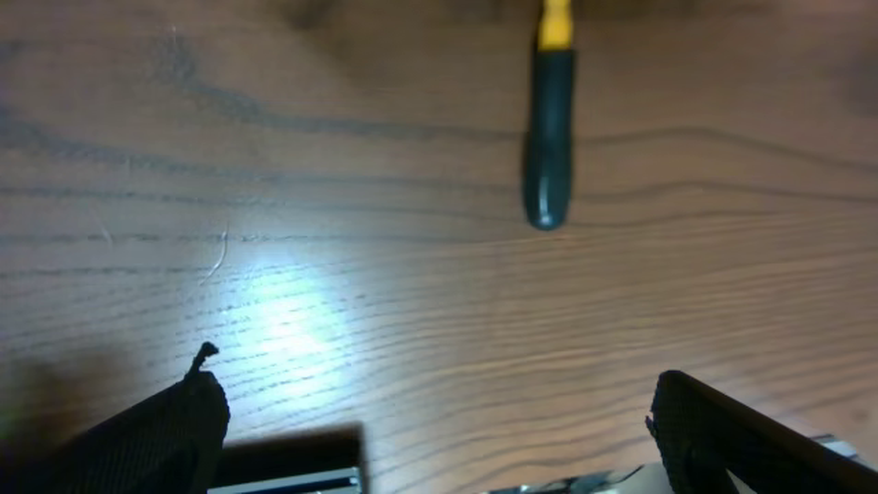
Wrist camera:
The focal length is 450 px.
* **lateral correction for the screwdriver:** Right: 48 millimetres
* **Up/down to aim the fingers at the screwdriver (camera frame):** Up
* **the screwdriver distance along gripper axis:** 117 millimetres
